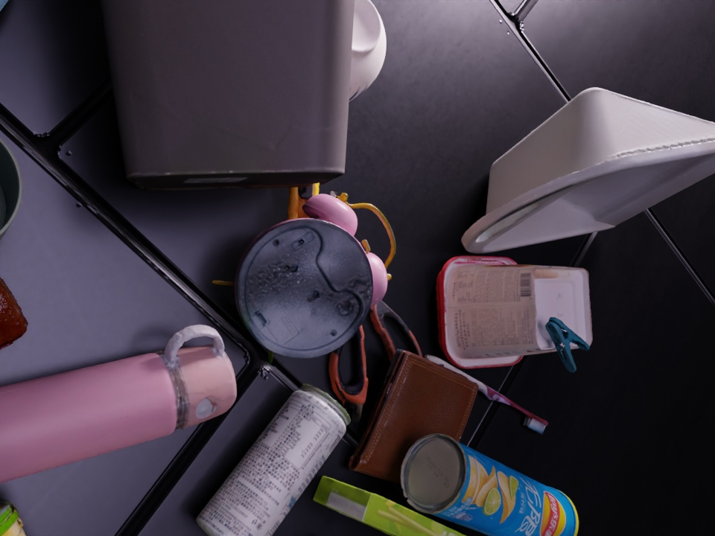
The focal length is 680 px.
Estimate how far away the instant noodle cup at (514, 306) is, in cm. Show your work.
Endpoints: (437, 312), (590, 312)
True size ≈ 15.3 cm
Size in pixels = 590 - 437 = 153 px
Depth = focal length * true size / size in pixels = 680 * 15.3 / 153 = 68.0 cm
